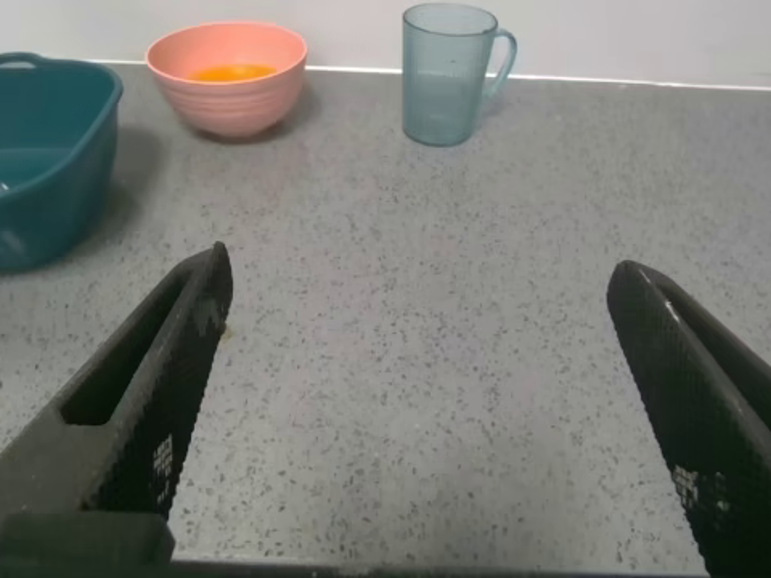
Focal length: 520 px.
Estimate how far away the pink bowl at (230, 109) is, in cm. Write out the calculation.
Physical span ≈ 12.6 cm
Opposite edges: (156, 79), (302, 79)
Span in pixels = 302 - 156 = 146 px
Distance = focal length · physical span / span in pixels = 520 · 12.6 / 146 = 44.9 cm
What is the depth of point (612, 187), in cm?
47.2
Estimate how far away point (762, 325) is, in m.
0.356
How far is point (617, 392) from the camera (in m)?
0.314
